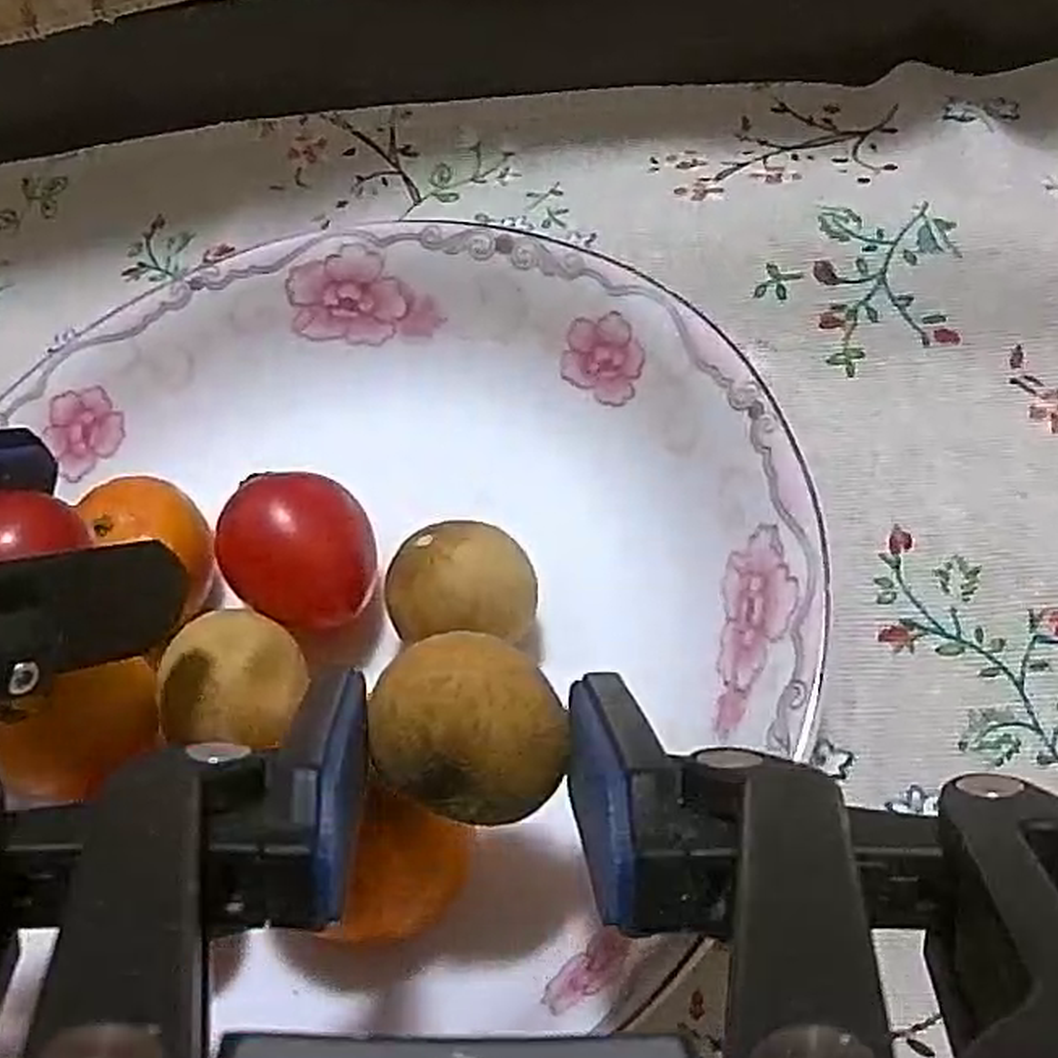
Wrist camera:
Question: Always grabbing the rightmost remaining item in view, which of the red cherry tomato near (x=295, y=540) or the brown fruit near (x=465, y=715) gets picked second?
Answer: the red cherry tomato

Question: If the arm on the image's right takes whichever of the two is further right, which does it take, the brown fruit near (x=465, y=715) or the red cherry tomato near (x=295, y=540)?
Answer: the brown fruit

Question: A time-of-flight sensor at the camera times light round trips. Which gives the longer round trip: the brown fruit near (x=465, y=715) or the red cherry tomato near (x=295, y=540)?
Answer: the red cherry tomato

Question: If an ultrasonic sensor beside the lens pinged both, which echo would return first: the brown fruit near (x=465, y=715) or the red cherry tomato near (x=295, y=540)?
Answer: the brown fruit

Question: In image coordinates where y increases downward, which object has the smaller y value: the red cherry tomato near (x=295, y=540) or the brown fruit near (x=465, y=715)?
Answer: the red cherry tomato

